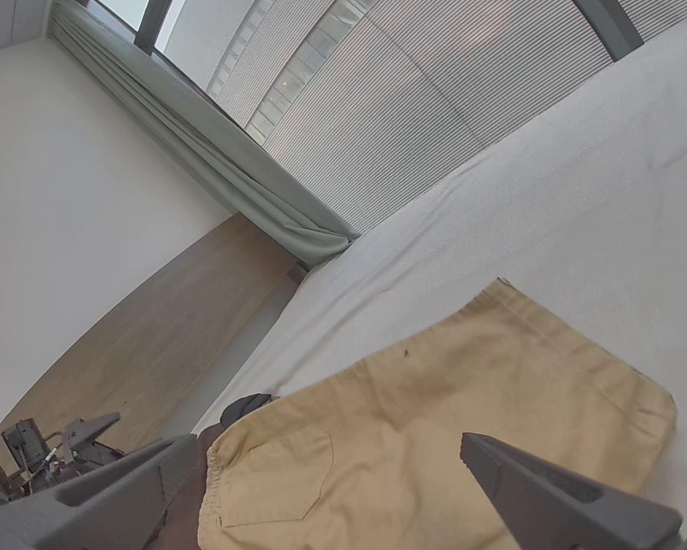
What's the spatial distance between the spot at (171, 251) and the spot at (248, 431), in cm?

Around 97.8 cm, point to point.

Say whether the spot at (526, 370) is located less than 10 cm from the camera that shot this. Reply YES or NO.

NO

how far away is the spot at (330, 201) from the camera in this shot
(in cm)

Estimated at 129.0 cm.

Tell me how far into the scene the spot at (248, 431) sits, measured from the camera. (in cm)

About 34.7 cm from the camera.

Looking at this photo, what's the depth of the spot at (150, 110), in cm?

Its depth is about 108.4 cm.

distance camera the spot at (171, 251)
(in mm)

1064 mm or so.

